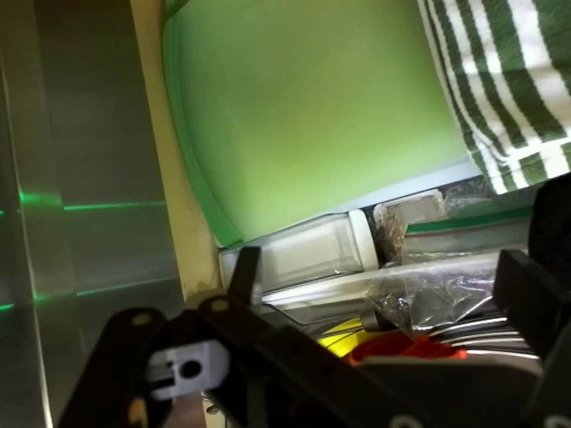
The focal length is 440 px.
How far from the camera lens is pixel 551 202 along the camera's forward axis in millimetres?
271

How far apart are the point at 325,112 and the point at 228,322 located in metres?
0.315

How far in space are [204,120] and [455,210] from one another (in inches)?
11.19

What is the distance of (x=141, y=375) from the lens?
9.1cm

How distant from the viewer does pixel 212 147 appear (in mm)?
483

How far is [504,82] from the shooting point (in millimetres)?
235

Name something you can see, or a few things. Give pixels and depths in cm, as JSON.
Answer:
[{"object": "green board", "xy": [315, 113], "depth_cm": 40.1}]

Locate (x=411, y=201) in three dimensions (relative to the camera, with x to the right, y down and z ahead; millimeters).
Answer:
(113, -11, 389)

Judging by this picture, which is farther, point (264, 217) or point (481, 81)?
point (264, 217)

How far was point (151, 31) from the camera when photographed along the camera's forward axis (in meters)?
0.538

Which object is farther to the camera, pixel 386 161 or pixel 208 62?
pixel 208 62

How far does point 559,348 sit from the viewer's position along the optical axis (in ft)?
0.297

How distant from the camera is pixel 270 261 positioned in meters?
0.473

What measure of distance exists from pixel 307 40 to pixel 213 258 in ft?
0.832

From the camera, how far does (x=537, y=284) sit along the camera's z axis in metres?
0.130

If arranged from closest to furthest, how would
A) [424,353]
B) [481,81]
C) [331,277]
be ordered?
1. [481,81]
2. [424,353]
3. [331,277]

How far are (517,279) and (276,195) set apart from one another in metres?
0.308

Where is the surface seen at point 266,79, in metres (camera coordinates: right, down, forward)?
(-0.018, -0.133, 0.433)
